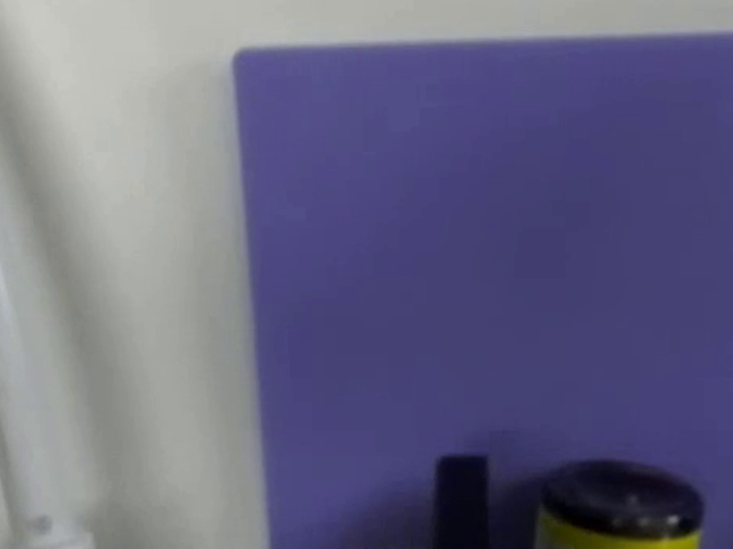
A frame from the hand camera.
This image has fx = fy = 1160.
1. camera to the spot at pixel (249, 16) distance pls
17 cm
2. Estimate how far from the lens the spot at pixel (689, 318) is.
17 cm
3. So how far away from us is the spot at pixel (415, 435) in this picture?
18 cm
